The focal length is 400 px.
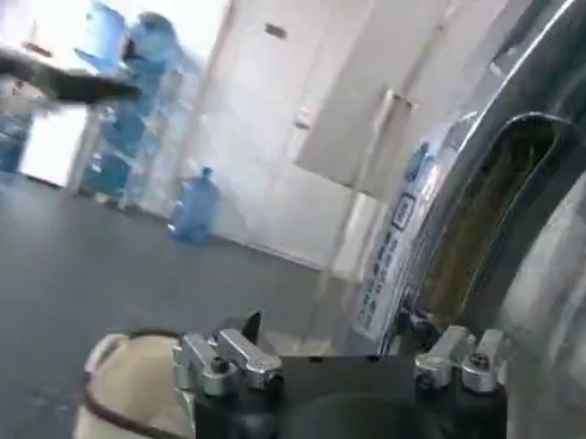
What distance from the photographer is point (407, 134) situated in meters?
1.485

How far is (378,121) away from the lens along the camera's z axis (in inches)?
56.96

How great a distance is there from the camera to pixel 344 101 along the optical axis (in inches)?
56.16

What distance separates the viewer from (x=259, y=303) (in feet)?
6.312

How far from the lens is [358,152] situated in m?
1.466

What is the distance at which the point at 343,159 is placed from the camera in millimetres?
1464

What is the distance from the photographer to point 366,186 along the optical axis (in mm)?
1487
